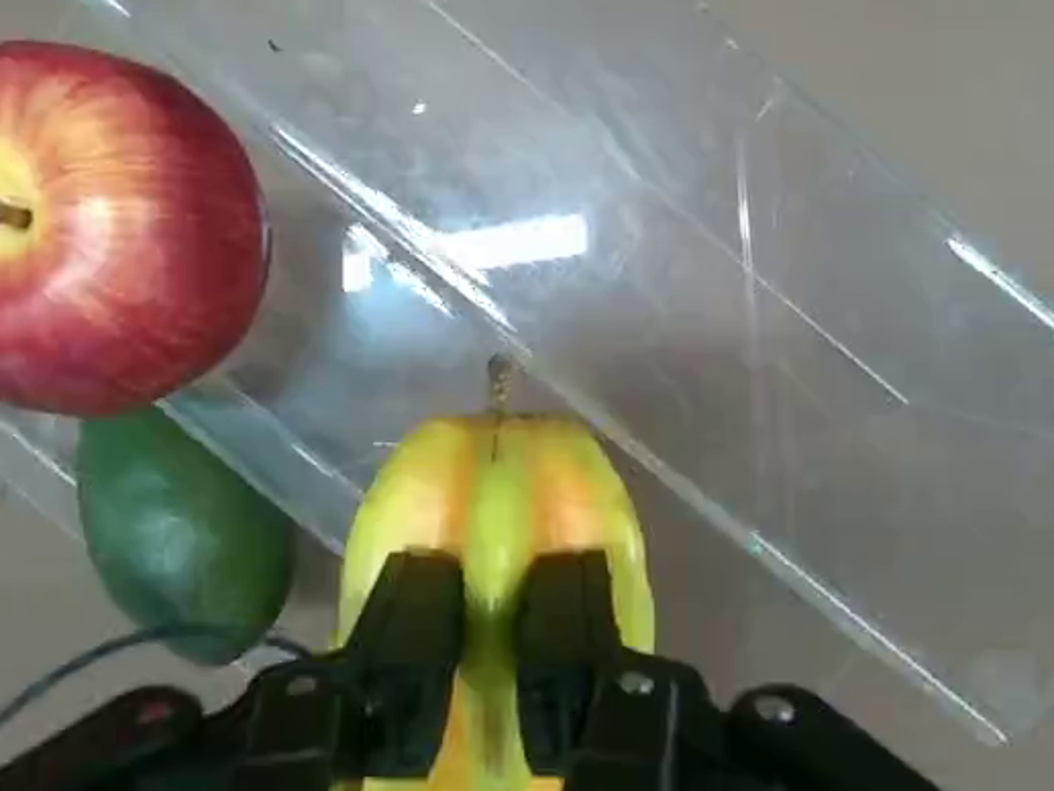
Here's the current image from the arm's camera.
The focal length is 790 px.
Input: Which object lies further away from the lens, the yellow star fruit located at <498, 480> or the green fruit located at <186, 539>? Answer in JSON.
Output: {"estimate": "green fruit"}
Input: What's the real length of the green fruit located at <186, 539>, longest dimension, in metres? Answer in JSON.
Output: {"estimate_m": 0.079}
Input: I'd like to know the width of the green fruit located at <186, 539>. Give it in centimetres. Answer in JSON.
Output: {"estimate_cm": 5.1}
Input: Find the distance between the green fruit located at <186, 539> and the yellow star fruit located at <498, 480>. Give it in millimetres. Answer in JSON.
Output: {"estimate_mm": 127}
